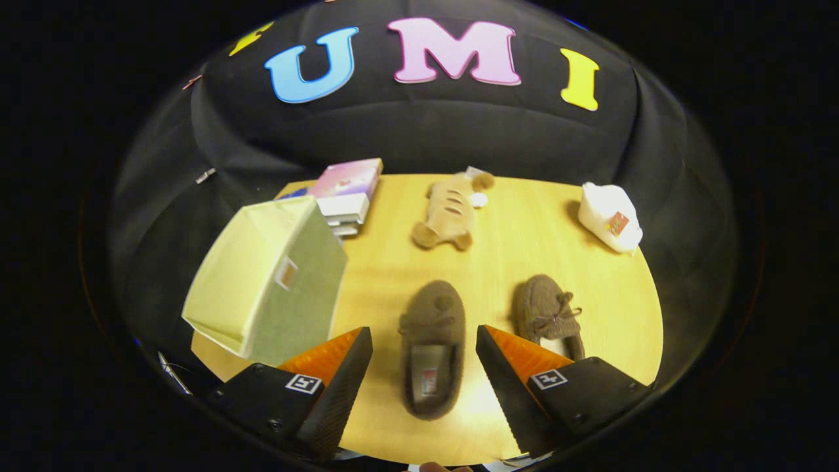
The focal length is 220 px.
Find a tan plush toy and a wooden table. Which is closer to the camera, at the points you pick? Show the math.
Tan plush toy: at (452, 210), depth ≈ 40.7 cm
Wooden table: at (525, 223), depth ≈ 45.6 cm
Compare the depths: 40.7 < 45.6
Closer to the camera: tan plush toy
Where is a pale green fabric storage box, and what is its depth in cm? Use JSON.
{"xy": [268, 282], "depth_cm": 19.3}
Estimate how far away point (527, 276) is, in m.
0.36
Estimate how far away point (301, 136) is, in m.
0.57
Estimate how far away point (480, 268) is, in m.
0.39
